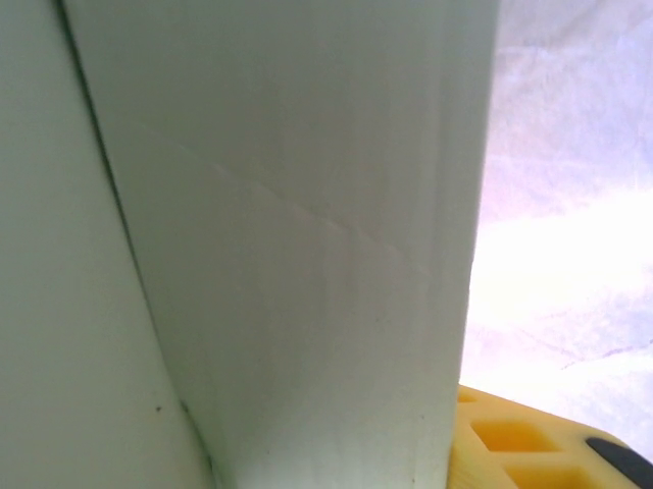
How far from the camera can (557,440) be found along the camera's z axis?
0.199 ft

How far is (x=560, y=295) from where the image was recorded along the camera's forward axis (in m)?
0.158

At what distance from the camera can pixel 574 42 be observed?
4.40 inches

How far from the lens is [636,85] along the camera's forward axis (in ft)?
0.367

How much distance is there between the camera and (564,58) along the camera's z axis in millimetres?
115

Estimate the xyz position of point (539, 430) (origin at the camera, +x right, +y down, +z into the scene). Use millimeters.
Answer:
(35, 30, 64)

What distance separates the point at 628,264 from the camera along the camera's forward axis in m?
0.141

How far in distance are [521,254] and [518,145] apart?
4.4 centimetres

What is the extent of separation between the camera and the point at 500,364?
0.191 metres

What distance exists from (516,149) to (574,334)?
86 millimetres

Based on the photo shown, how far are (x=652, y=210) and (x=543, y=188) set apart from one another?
0.033 meters

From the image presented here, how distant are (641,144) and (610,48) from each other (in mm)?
30

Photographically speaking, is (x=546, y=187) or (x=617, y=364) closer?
(x=546, y=187)

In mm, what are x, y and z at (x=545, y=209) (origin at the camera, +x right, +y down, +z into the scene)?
(79, -13, 142)

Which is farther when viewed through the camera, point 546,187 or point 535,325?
point 535,325

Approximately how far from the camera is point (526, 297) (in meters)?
0.165
